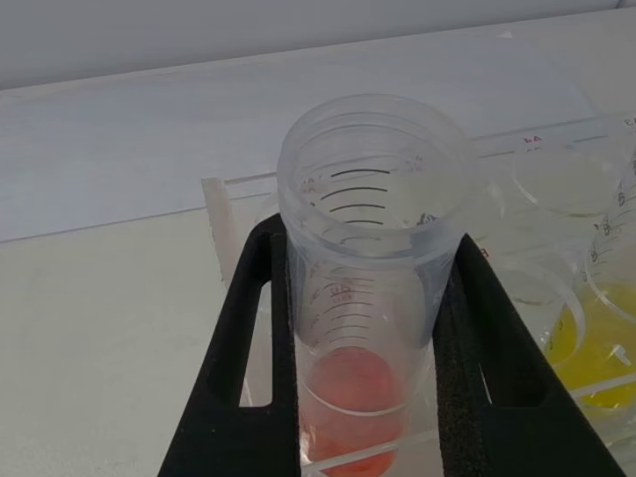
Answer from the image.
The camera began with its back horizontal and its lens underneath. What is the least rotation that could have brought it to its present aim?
41 degrees

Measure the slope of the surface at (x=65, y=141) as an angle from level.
4 degrees

